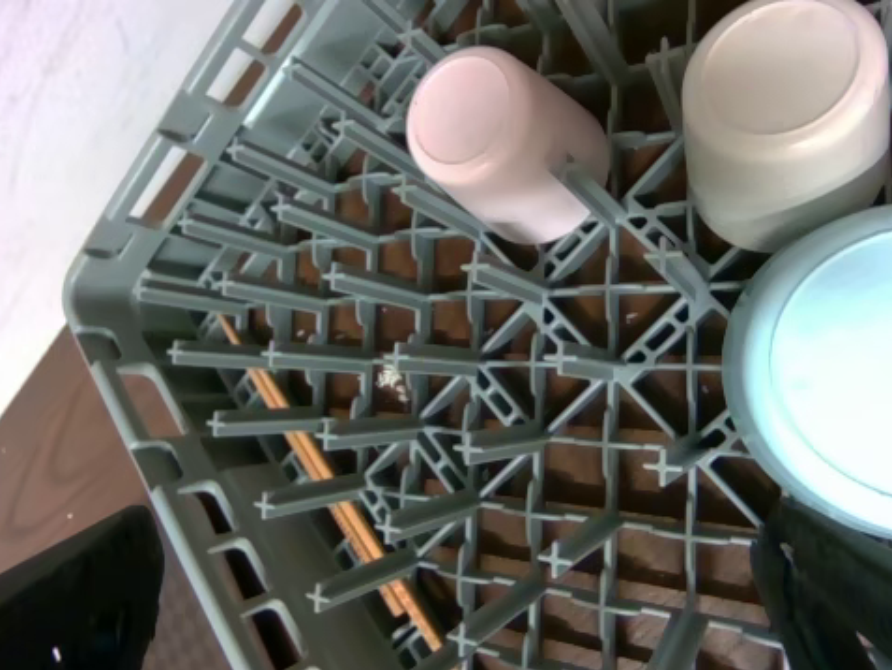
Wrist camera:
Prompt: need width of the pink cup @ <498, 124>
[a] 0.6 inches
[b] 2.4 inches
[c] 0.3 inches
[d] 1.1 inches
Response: [b] 2.4 inches

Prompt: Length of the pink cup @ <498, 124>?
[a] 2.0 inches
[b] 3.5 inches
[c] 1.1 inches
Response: [b] 3.5 inches

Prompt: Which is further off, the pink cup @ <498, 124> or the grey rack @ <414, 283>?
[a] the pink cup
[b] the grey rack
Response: [b] the grey rack

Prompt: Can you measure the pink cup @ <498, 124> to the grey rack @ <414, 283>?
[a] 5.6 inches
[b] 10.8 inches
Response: [a] 5.6 inches

